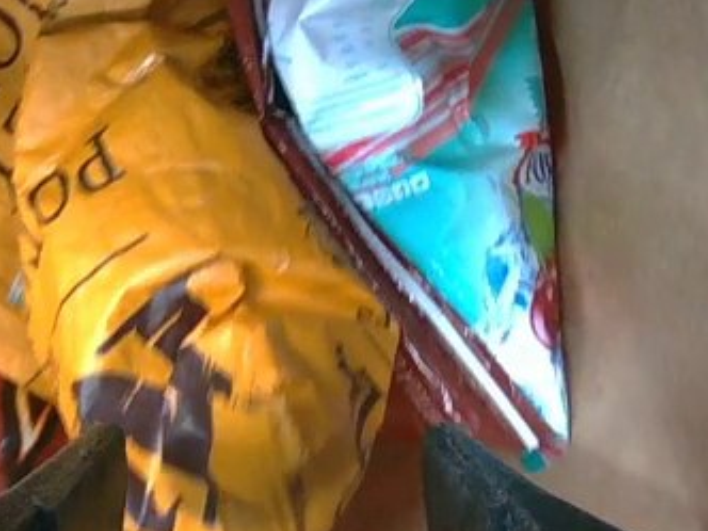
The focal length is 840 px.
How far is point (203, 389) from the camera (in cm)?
15.2
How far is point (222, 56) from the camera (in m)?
0.172
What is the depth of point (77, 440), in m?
0.133
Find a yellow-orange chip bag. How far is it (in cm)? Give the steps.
Pixel: (201, 325)
Edges: (52, 402), (327, 248)
Apparent size = sqrt((327 - 52)^2 + (402 - 248)^2) = 315 px
True size: about 6.3 cm
Depth = focal length * true size / apparent size = 840 * 6.3 / 315 = 16.8 cm
